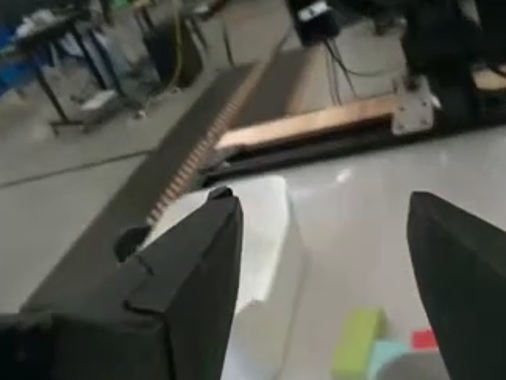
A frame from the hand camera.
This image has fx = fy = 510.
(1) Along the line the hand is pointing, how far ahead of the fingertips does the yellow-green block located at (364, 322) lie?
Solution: About 228 millimetres along the axis.
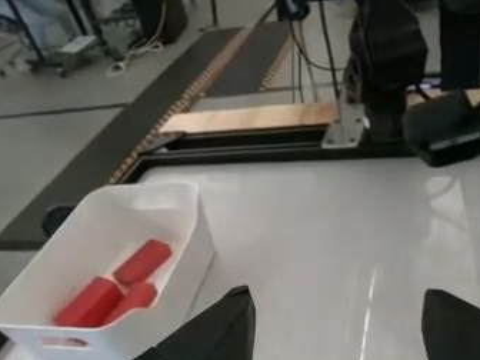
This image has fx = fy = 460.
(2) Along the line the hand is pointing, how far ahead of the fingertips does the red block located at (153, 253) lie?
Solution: About 374 millimetres along the axis.
